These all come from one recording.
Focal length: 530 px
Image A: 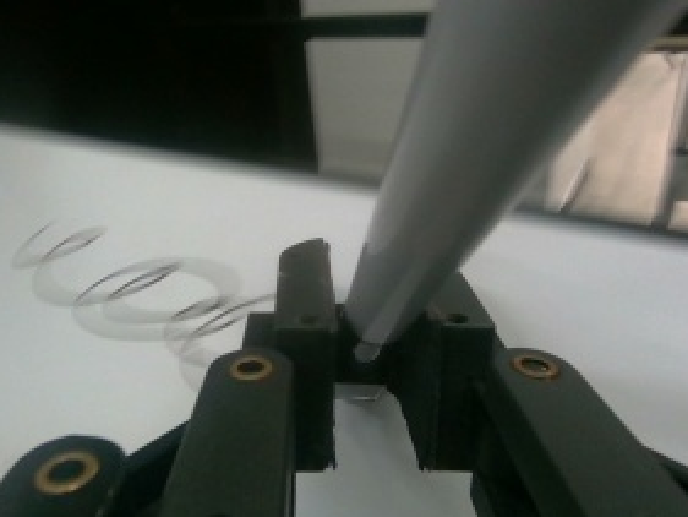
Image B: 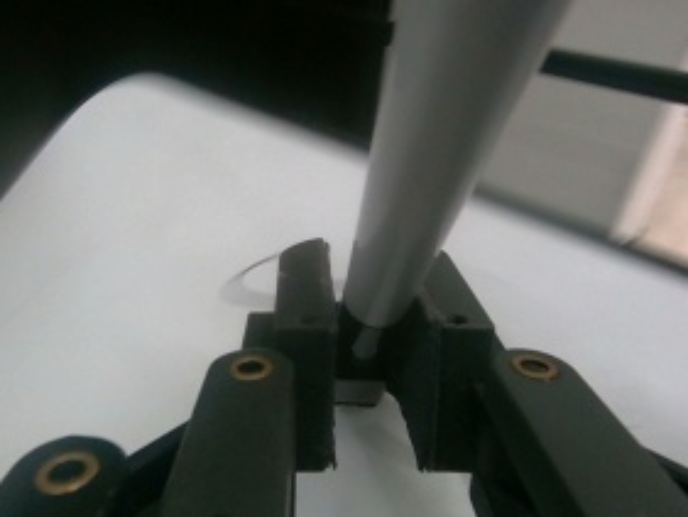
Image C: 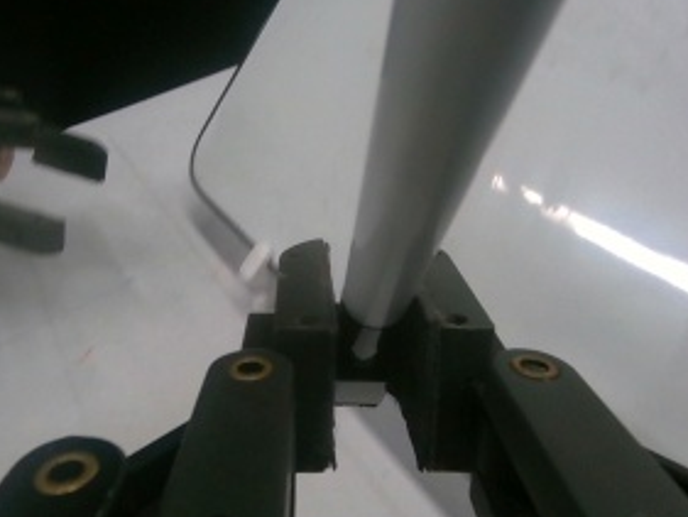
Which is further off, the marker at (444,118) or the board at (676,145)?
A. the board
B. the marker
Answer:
A
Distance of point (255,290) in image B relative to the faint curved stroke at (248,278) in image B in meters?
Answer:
0.005m.
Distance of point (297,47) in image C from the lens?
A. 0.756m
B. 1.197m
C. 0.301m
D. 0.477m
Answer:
C
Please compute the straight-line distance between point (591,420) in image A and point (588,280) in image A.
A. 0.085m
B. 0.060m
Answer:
A
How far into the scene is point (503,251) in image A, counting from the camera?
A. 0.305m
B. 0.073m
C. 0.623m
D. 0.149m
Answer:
D
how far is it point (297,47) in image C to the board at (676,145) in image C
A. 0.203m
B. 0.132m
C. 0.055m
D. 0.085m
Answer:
A
